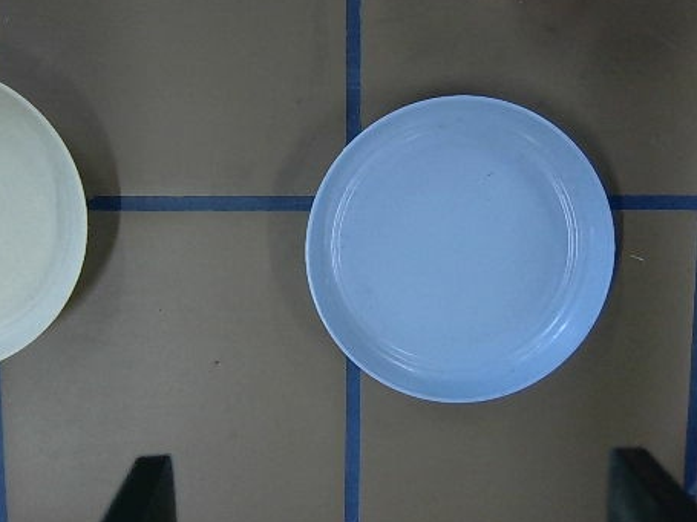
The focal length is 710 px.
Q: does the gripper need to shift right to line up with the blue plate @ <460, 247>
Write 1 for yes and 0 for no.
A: 1
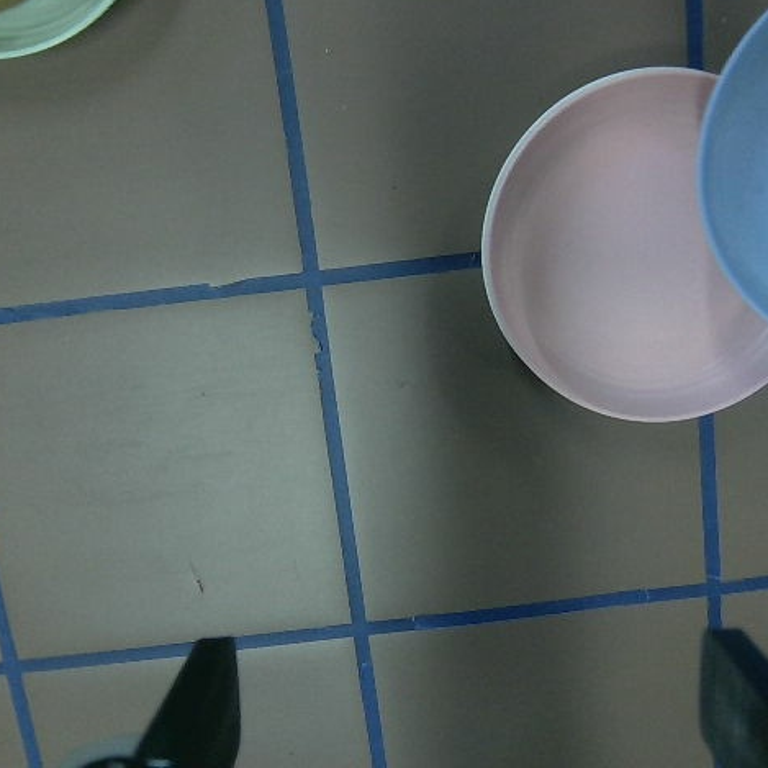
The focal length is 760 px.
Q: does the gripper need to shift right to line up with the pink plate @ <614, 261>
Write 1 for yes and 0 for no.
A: 1
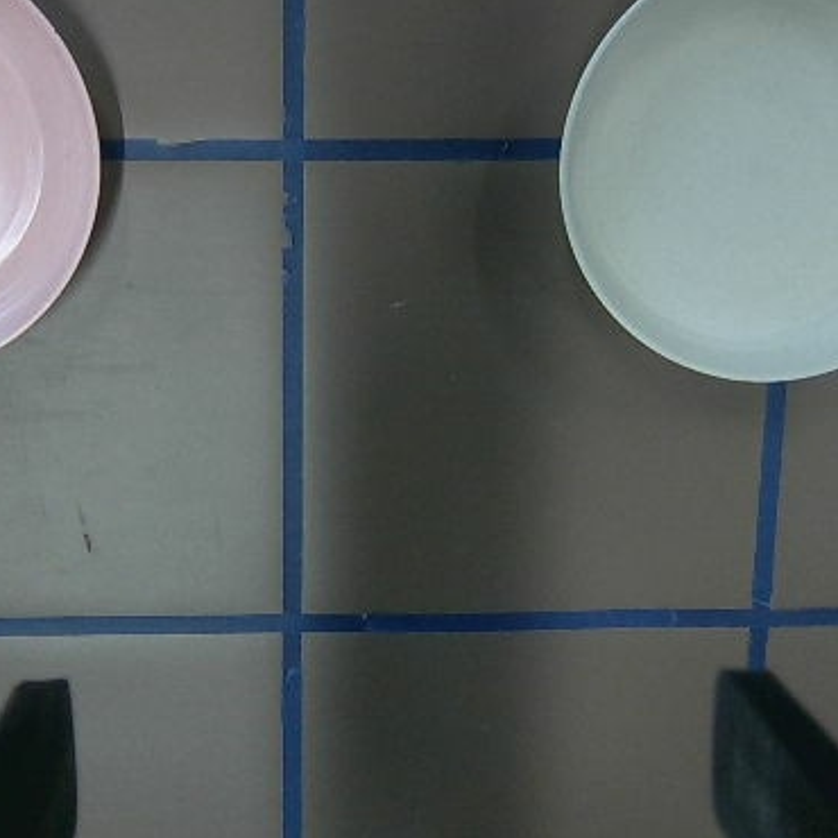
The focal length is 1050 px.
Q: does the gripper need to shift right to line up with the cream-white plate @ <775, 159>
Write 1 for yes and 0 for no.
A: 1
